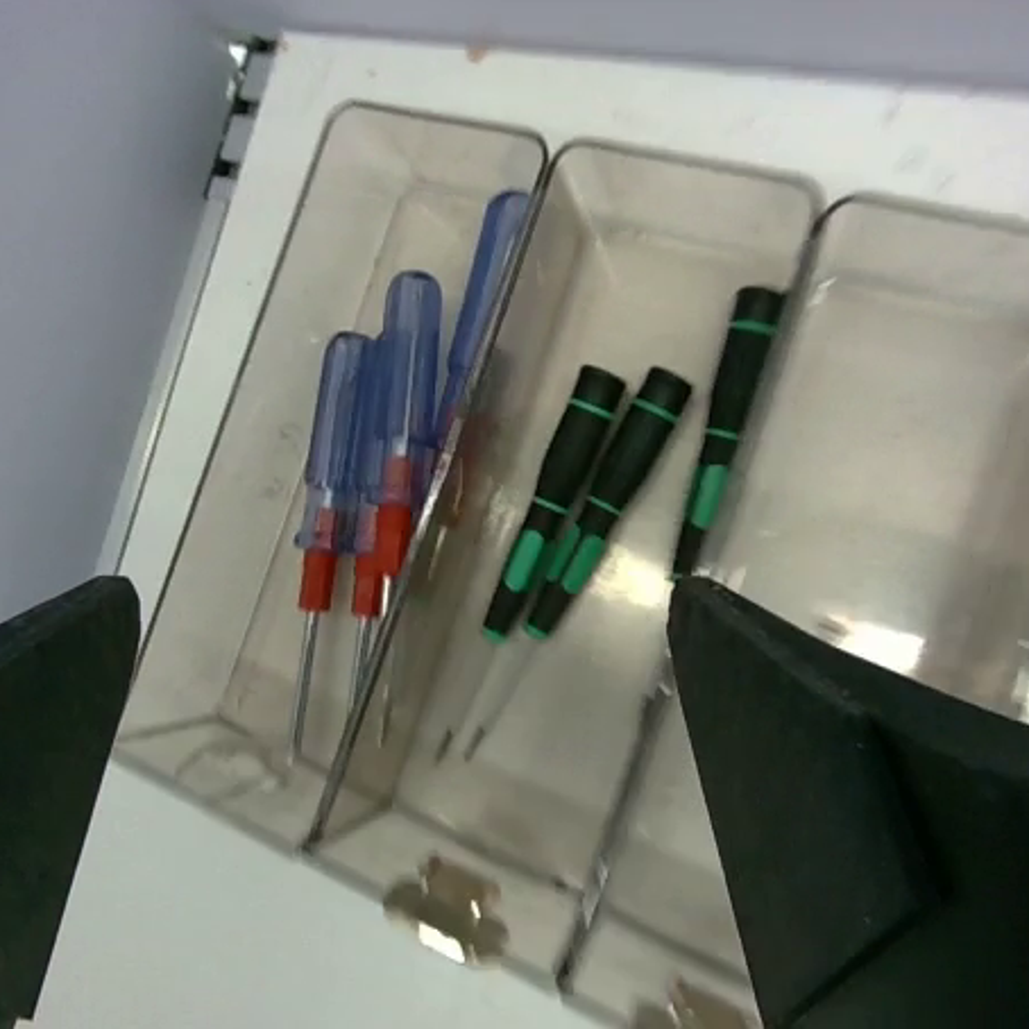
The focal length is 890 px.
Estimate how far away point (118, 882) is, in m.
0.343
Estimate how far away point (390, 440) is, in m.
0.296
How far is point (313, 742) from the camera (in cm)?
31.8
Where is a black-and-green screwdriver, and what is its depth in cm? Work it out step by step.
Location: (758, 309)
Edge pixels: (671, 575), (764, 288)
Apparent size = √((764 - 671)² + (575 - 288)²) = 302 px
Physical size ≈ 9.2 cm
Depth = focal length · physical size / apparent size = 890 · 9.2 / 302 = 27.1 cm
